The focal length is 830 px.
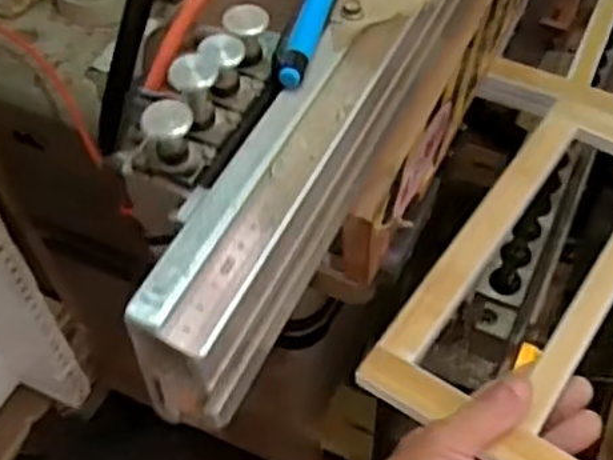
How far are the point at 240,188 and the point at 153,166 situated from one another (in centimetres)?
3.5

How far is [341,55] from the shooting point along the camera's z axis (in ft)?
1.219

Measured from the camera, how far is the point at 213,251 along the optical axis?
309 mm

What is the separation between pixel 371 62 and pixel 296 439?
93.7cm

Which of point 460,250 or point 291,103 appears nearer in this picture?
point 291,103

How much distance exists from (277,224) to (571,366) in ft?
0.792

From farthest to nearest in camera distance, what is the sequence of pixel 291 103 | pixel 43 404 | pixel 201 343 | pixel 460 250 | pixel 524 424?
pixel 43 404 → pixel 460 250 → pixel 524 424 → pixel 291 103 → pixel 201 343

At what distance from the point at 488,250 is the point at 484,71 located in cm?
18.7

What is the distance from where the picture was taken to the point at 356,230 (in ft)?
1.577

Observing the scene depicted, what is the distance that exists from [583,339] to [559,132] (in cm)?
17.8

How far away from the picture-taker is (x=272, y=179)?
0.330m

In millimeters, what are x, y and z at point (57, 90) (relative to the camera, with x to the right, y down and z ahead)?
(-259, -148, 885)

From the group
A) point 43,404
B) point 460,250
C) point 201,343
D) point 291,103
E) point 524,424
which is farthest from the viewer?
point 43,404

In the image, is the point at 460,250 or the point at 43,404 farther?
the point at 43,404

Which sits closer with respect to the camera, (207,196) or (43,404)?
(207,196)

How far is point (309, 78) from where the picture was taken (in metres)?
0.359

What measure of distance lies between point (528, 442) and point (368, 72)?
227 mm

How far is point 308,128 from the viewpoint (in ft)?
1.143

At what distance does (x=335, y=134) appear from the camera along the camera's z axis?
1.157ft

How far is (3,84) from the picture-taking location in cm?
92.5

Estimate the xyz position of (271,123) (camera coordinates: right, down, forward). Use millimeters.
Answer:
(-14, -44, 344)

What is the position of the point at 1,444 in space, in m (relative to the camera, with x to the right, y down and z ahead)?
(-0.304, 0.215, 0.862)

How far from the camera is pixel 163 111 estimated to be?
0.313 metres
